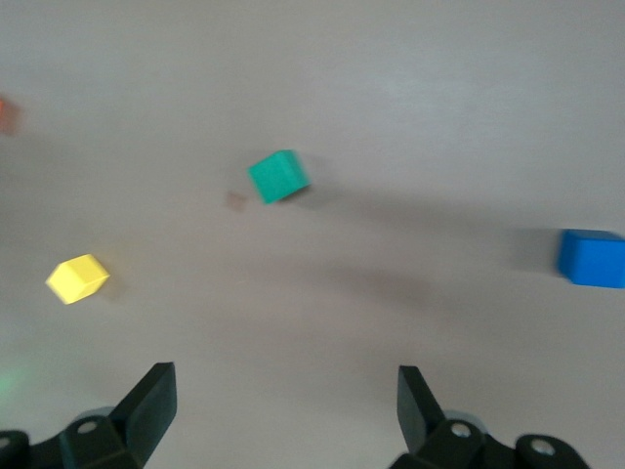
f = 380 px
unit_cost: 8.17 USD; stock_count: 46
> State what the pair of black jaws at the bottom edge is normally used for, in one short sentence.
They are used for gripping and picking up objects.
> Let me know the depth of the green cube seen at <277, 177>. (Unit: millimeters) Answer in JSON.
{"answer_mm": 439}
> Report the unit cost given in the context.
8.17 USD
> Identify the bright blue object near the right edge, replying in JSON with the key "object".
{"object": "block"}
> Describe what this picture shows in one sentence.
Several small coloured blocks lie spread out on a plain grey surface, with two black gripper fingers reaching in from the bottom edge.
